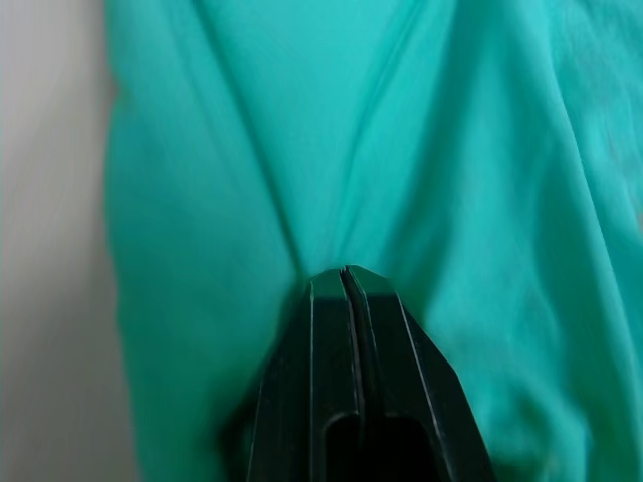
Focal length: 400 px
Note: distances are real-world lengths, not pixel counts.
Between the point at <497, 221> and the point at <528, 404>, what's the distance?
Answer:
About 44 millimetres apart.
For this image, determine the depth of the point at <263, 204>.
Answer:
Roughly 88 millimetres from the viewpoint.
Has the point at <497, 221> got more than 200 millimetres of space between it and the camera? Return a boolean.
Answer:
false
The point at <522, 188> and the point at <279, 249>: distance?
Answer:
Looks like 65 millimetres.
